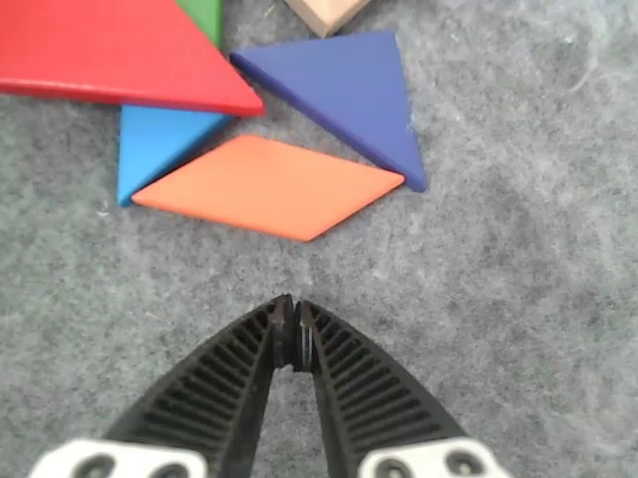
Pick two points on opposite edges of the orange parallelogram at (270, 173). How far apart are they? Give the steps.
Physical size ~ 2.6 cm
Edges: (258, 230), (278, 141)
Apparent size = sqrt((278 - 258)**2 + (230 - 141)**2) = 91 px
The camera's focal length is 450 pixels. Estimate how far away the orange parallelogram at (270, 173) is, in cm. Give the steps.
Depth = focal length * physical size / apparent size = 450 * 2.6 / 91 = 12.9 cm
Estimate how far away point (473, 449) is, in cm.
7.5
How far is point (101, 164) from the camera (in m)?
0.13
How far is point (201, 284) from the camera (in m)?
0.13
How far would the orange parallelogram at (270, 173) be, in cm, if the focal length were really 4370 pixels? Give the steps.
Depth = focal length * physical size / apparent size = 4370 * 2.6 / 91 = 124.9 cm
